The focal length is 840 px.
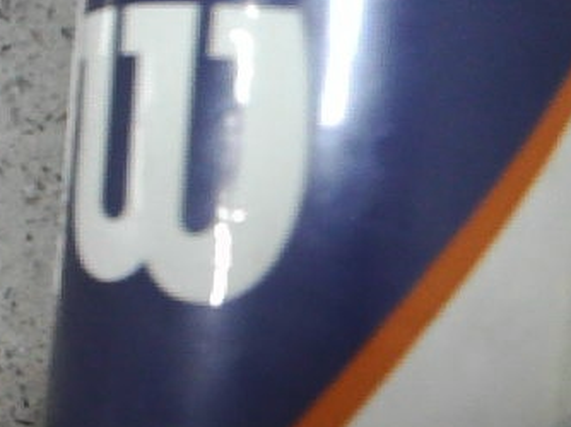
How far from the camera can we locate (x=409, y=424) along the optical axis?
0.088 m

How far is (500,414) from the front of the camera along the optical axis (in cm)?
9.2

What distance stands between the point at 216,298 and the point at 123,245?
0.013 meters

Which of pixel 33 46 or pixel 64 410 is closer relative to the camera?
pixel 64 410

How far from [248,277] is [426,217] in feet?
0.063

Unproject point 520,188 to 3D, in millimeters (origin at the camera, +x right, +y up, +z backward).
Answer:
(25, 3, -90)

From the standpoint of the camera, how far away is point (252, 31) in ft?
0.283

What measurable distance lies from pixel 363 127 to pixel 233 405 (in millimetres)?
32

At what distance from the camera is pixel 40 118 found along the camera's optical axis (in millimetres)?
143

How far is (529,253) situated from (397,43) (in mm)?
27

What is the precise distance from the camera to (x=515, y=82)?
3.48 inches

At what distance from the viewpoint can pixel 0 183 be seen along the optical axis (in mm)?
142

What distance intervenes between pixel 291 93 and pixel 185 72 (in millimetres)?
12

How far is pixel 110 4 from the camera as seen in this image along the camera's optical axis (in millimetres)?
96

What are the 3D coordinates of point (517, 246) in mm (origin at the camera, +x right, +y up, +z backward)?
(25, -4, -91)

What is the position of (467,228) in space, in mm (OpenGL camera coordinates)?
(19, -2, -88)

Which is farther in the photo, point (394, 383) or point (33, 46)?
point (33, 46)

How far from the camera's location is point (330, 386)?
8.7 centimetres

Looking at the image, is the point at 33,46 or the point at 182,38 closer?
the point at 182,38

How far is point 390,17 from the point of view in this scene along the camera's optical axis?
85 mm
